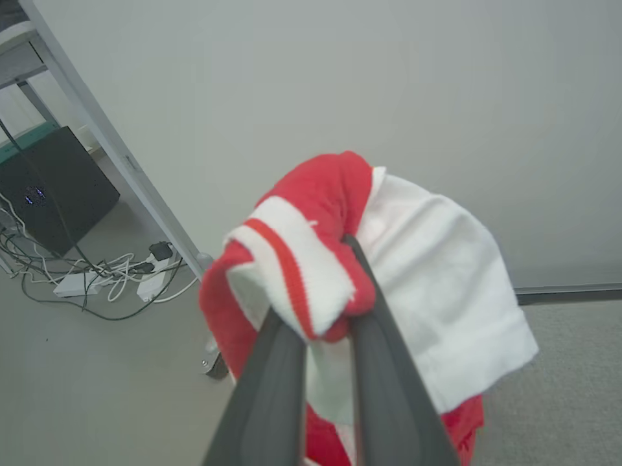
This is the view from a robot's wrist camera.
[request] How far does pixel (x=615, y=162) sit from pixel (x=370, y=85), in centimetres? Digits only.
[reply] 36.0
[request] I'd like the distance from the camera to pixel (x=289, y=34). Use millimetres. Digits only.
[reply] 411
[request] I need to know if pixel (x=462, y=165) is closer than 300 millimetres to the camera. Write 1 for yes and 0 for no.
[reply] 0
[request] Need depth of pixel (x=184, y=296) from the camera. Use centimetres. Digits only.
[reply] 107.4
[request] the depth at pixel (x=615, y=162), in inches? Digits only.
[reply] 15.6
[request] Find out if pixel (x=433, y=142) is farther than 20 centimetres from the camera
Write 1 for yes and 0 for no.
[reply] 1
